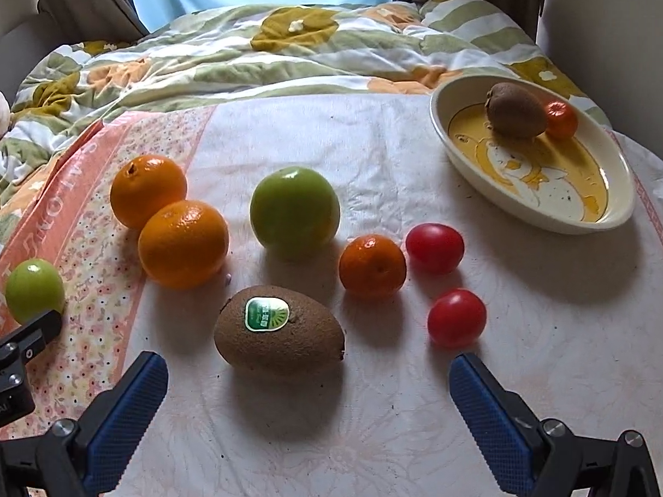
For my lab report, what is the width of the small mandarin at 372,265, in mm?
I'd put it at 37mm.
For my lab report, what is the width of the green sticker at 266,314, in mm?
I'd put it at 21mm.
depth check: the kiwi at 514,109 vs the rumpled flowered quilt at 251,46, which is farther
The rumpled flowered quilt.
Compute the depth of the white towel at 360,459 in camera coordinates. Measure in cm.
Close to 14.4cm.
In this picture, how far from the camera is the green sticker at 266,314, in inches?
It's 6.0in away.
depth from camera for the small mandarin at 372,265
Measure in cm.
Around 17.0cm.
